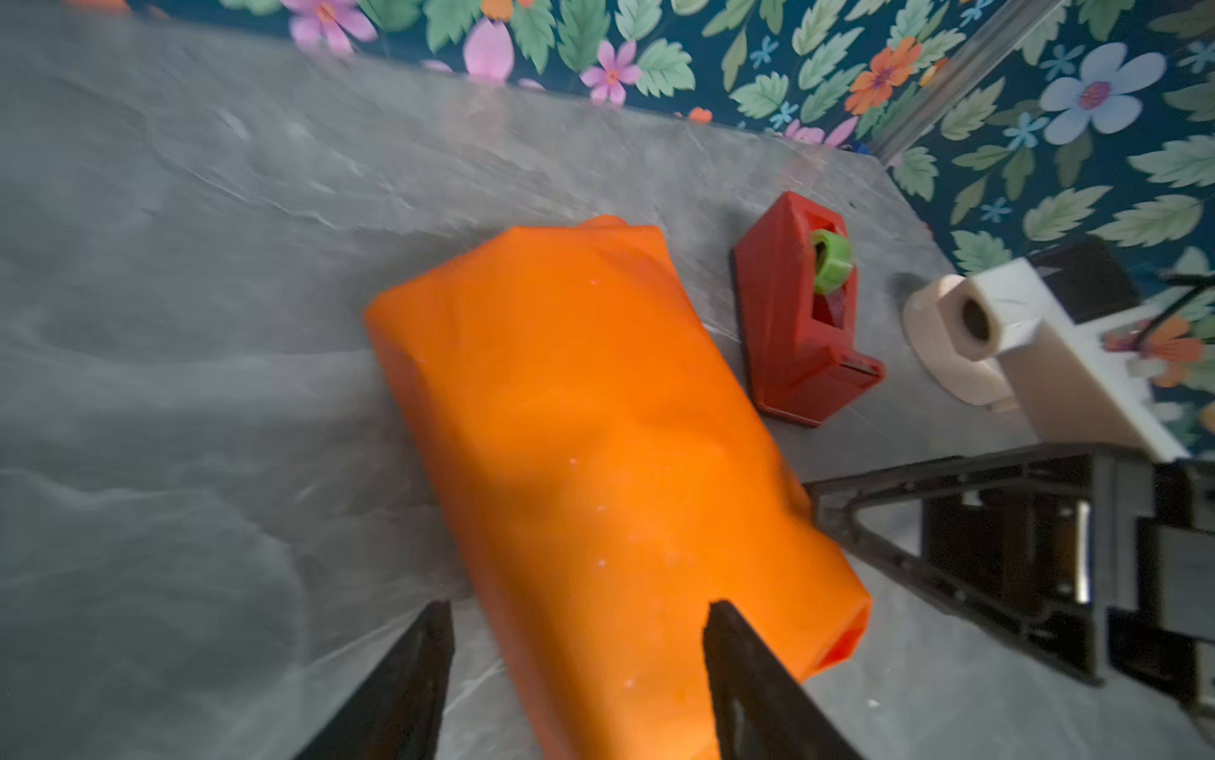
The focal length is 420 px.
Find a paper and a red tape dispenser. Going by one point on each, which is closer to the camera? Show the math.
Paper: at (577, 429), depth: about 15.4 cm
Red tape dispenser: at (802, 315), depth: about 28.7 cm
Compare the depths: 15.4 < 28.7
Answer: paper
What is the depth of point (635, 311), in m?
0.189
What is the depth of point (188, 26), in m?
0.270
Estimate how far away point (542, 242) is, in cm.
18.6
